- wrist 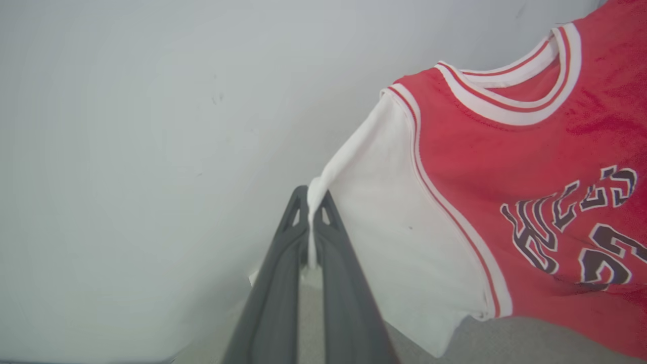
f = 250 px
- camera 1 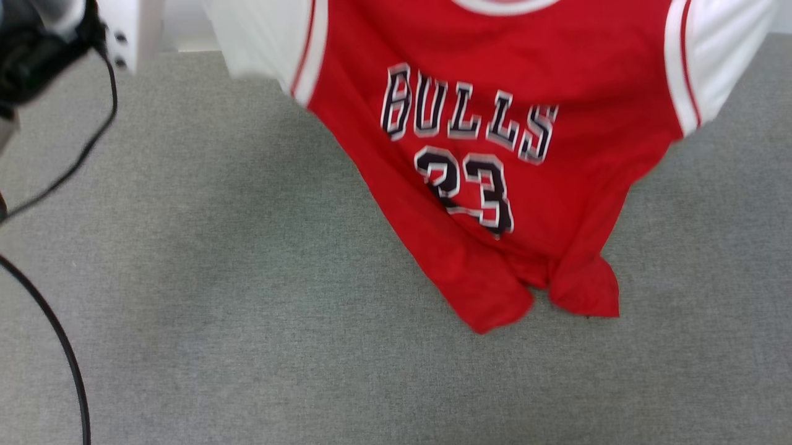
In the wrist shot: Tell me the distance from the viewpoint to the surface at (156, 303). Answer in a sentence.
That's 487 millimetres.
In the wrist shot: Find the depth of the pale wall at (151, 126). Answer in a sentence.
The depth is 355 millimetres.
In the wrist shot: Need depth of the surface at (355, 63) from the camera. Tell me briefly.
428 millimetres or so.
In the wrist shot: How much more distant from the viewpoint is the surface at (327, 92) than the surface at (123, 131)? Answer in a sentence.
The surface at (327, 92) is farther by 95 millimetres.
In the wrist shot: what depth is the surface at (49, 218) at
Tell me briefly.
Looks like 365 millimetres.
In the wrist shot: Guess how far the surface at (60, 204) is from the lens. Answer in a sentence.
That's 361 millimetres.
